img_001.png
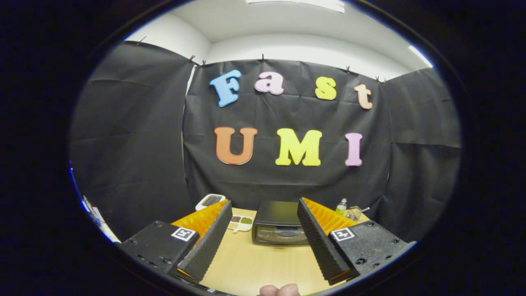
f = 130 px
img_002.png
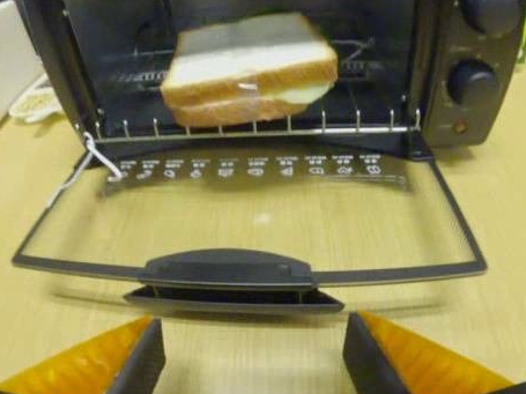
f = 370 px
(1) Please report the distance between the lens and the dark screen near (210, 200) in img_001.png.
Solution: The depth is 24.9 inches.
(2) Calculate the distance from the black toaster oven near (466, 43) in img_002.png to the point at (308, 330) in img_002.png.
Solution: Around 9.0 inches.
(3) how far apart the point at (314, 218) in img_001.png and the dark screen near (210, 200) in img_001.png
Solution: 27.1 inches or so.
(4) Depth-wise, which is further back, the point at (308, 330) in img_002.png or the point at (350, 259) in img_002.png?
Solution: Probably the point at (350, 259) in img_002.png.
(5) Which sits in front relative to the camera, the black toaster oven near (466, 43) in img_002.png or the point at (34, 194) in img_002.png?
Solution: the black toaster oven near (466, 43) in img_002.png
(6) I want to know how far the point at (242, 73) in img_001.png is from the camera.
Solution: Its depth is about 36.5 inches.
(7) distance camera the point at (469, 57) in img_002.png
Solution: Depth: 8.1 inches.
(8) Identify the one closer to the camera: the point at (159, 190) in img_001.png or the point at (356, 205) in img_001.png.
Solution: The point at (159, 190) in img_001.png is closest.
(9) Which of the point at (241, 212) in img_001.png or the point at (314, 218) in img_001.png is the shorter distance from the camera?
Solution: the point at (314, 218) in img_001.png
